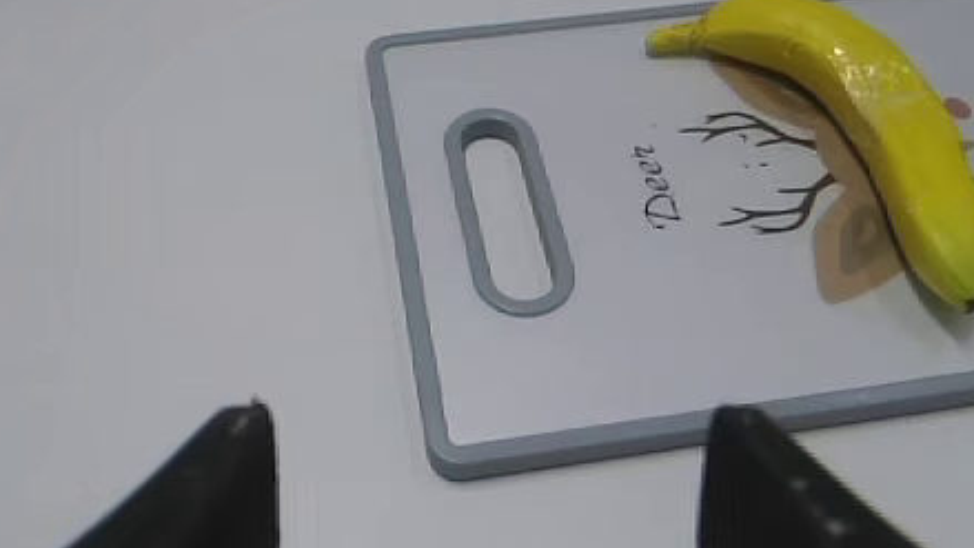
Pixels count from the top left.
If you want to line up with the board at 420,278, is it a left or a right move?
left
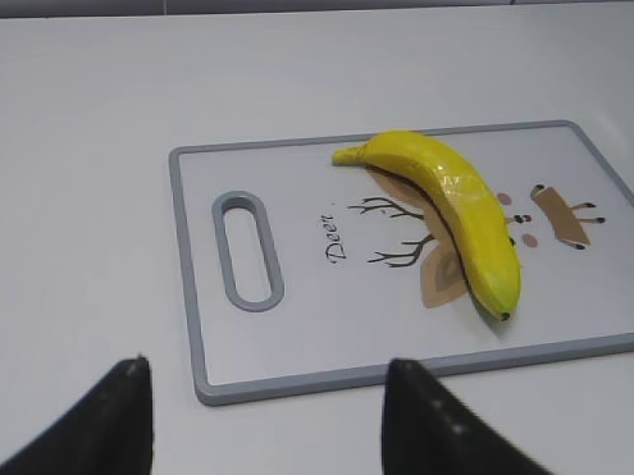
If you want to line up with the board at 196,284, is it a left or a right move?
left
